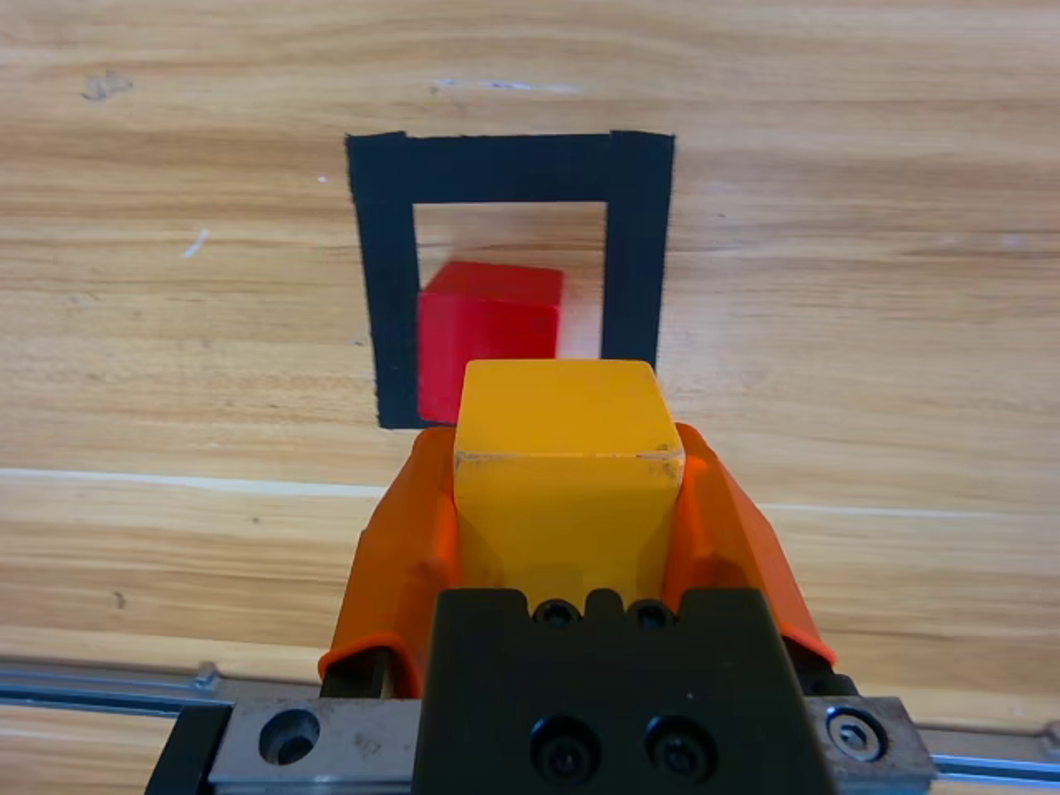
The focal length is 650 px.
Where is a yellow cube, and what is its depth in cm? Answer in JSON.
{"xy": [568, 462], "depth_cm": 11.7}
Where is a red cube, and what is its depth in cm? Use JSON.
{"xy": [484, 310], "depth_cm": 18.1}
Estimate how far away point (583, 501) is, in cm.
12.1
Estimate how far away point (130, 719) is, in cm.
33.6
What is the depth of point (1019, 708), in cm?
27.9
